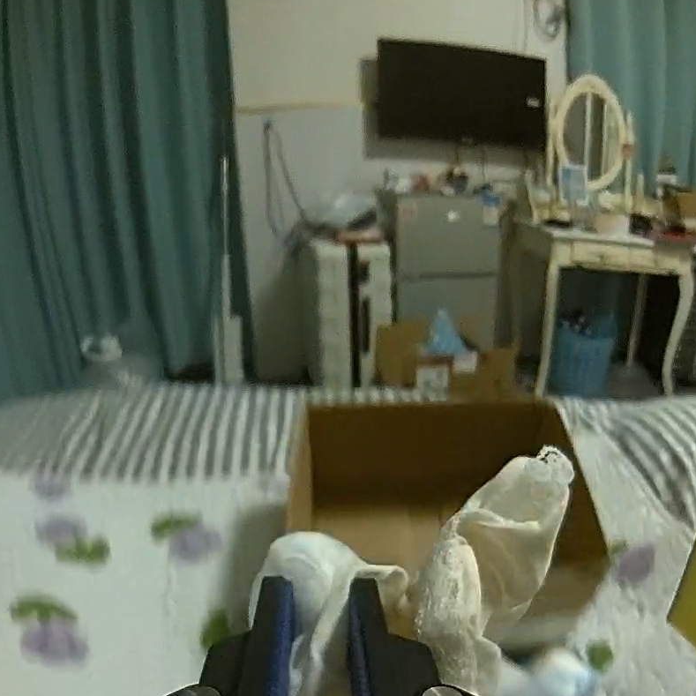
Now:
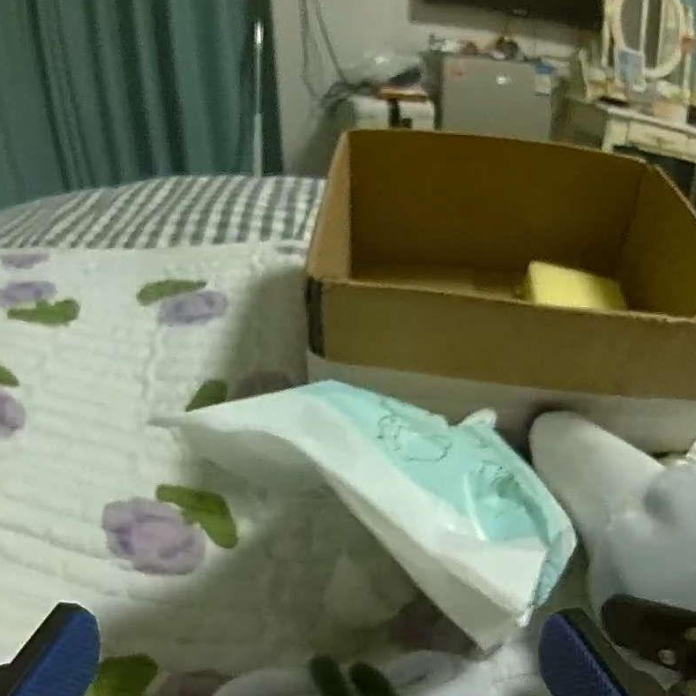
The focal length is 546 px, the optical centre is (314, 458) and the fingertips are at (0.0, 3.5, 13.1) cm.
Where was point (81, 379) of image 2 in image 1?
[120, 613]
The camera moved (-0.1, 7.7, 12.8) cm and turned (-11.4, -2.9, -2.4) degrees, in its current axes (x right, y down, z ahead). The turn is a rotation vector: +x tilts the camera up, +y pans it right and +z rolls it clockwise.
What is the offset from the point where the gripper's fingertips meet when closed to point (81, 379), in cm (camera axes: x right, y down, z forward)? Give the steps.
In image 1: (120, 613)
Lens distortion: too large to triangulate
Estimated depth ≈ 28.3 cm
Right of the camera ≈ -13.0 cm
Down from the camera ≈ -4.4 cm
From the fingertips = (right, down, depth) - fingertips = (-13.0, -4.4, 28.3) - (0.0, 3.5, 13.1) = (-13.0, -7.9, 15.2) cm
Is that point where the fingertips would close? no
